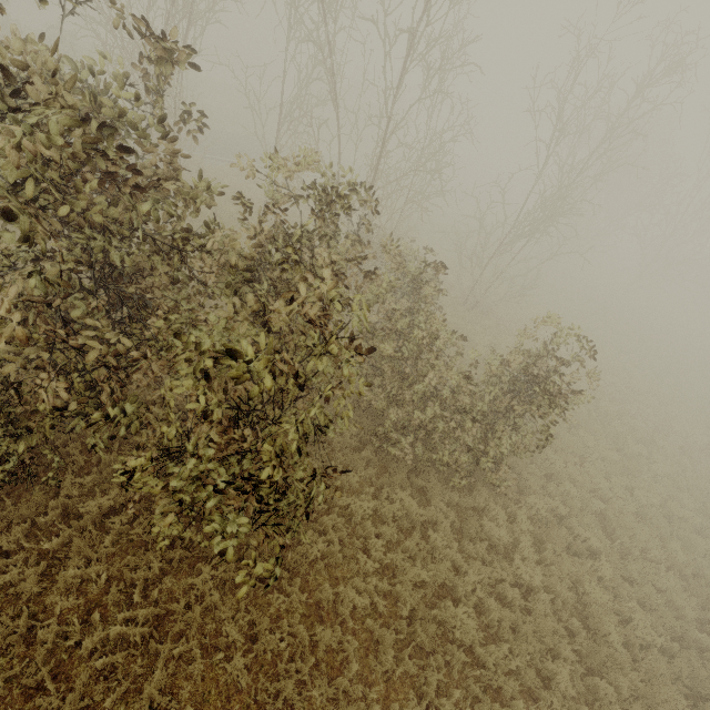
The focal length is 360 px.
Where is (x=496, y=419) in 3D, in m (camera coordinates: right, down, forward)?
(3.38, 1.55, 8.48)

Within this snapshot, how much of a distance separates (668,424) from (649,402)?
6.38ft

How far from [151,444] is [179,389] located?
72.9 inches

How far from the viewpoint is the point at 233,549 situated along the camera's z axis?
13.0ft

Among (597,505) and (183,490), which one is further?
(597,505)

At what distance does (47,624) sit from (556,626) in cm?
898

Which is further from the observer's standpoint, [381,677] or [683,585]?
[683,585]

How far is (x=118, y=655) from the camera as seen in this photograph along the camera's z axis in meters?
5.20

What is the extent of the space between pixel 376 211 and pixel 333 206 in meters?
0.71

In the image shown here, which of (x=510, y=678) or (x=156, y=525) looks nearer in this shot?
(x=156, y=525)

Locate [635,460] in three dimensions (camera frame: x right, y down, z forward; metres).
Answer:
(10.15, 3.84, 12.86)

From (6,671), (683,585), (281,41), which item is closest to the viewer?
(6,671)

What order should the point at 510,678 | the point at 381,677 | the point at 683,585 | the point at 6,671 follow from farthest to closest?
the point at 683,585 > the point at 510,678 > the point at 381,677 > the point at 6,671

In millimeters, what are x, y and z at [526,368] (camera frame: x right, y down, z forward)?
(3727, 302, 7719)

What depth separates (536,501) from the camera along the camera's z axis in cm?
974

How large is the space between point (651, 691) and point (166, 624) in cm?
950

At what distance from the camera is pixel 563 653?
727 cm

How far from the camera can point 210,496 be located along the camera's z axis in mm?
3500

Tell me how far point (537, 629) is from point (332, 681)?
4.42 meters

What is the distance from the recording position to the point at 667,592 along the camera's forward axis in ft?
30.2

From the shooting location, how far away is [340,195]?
202 inches

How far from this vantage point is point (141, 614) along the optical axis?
5.61 meters
